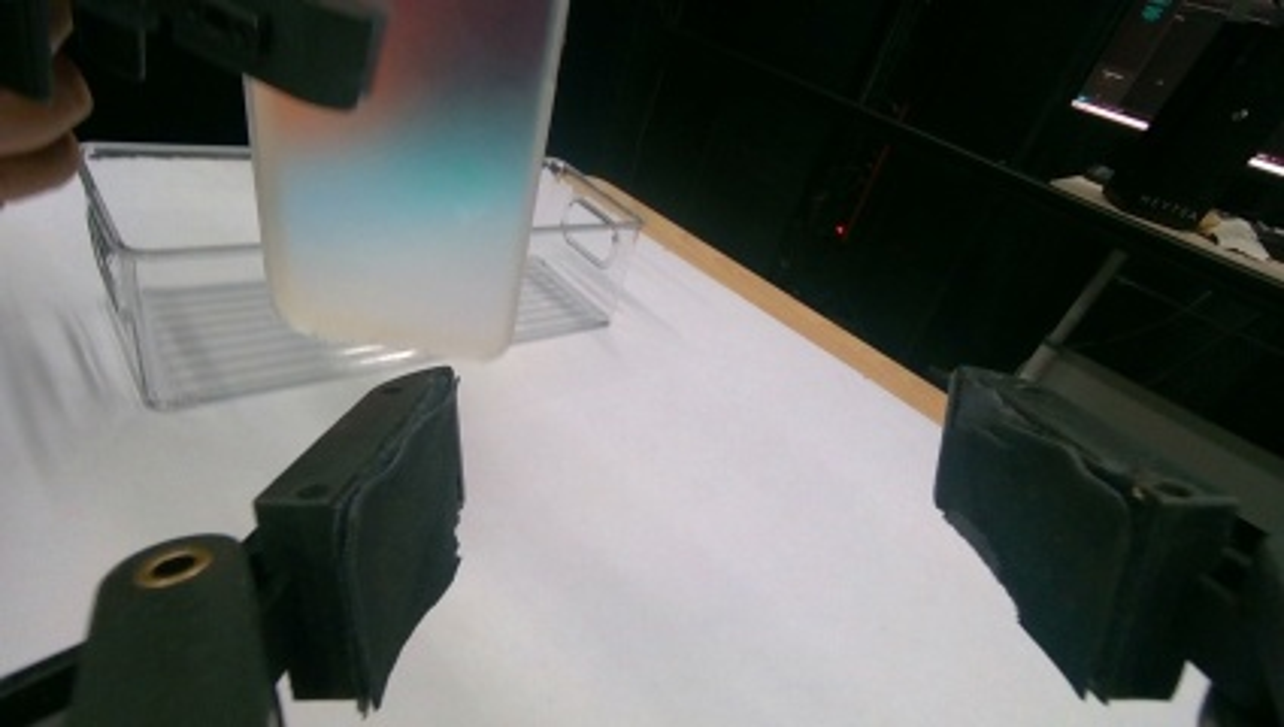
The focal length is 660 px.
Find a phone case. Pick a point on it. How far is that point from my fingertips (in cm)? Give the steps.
Where the fingertips would meet: at (692, 401), depth ≈ 11.2 cm
Phone case: at (395, 180), depth ≈ 17.1 cm
Ahead = object depth - fingertip depth = 17.1 - 11.2 = 5.9 cm
Right of the fingertips ≈ -7.3 cm
Down from the fingertips ≈ -5.4 cm
Total distance = sqrt(ahead^2 + right^2 + down^2) = sqrt(5.9^2 + (-7.3)^2 + (-5.4)^2) = 10.8 cm
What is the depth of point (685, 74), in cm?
152.3
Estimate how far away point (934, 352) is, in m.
1.847
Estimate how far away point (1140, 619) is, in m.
0.061
